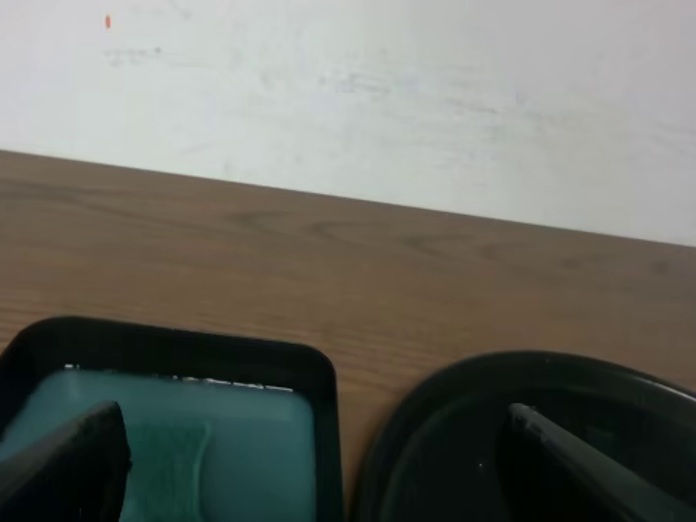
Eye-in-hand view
**Question:** How far is the surface at <283, 70> from where the picture was taken?
a. 55.0 cm
b. 34.7 cm
**Answer:** a. 55.0 cm

**Question:** camera to the surface at <601, 441> longer than camera to the surface at <168, 115>?
a. Yes
b. No
**Answer:** b. No

**Question:** Depth estimate for the surface at <286, 187>, please.
a. 118.9 cm
b. 62.2 cm
**Answer:** b. 62.2 cm

**Question:** What's the range from the camera to the surface at <138, 432>?
a. 23.4 cm
b. 16.1 cm
c. 34.0 cm
**Answer:** a. 23.4 cm

